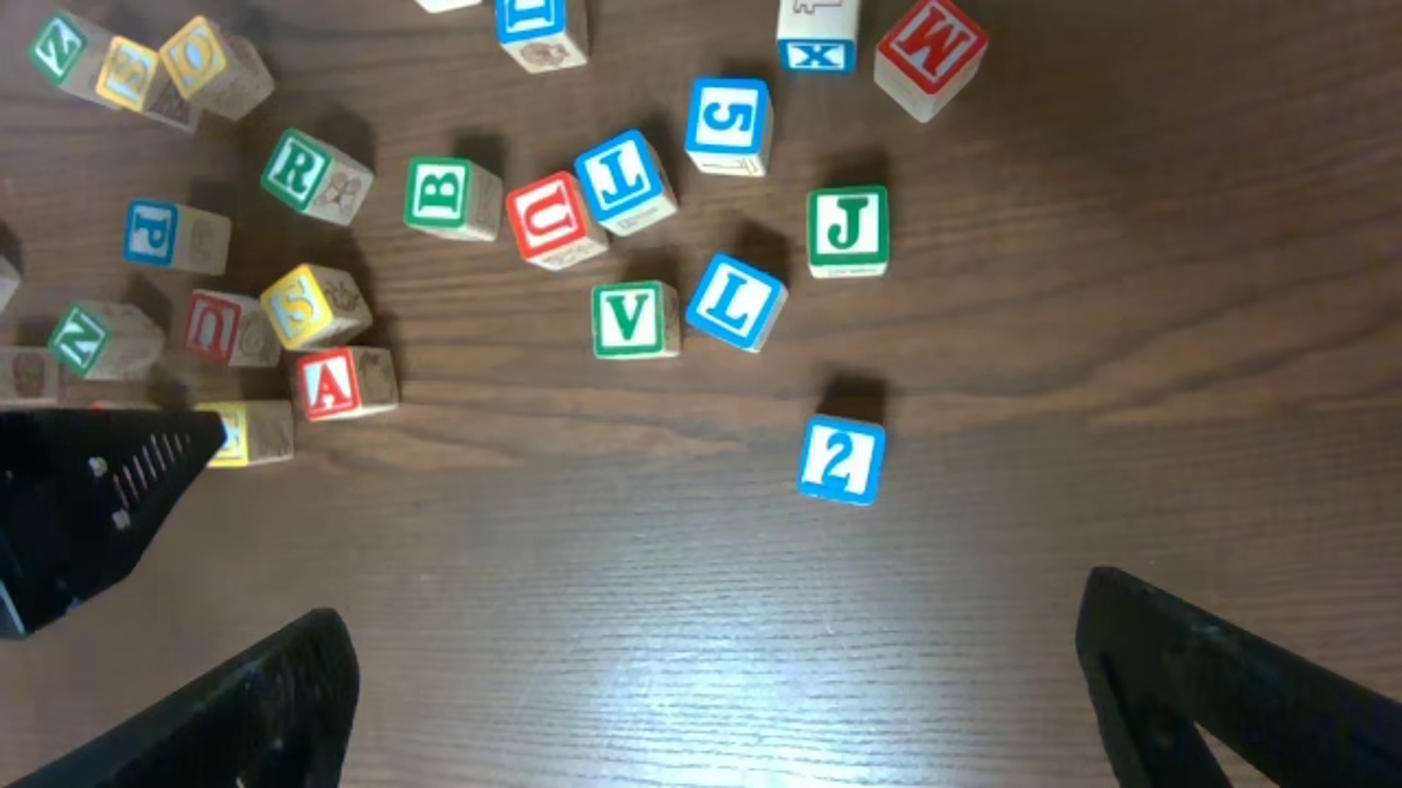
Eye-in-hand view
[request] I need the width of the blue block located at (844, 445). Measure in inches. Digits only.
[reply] 1.2
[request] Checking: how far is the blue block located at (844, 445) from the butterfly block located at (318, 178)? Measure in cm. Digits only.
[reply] 26.0
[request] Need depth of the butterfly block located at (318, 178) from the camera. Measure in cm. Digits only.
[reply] 32.0
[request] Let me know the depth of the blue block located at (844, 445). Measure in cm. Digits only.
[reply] 27.2
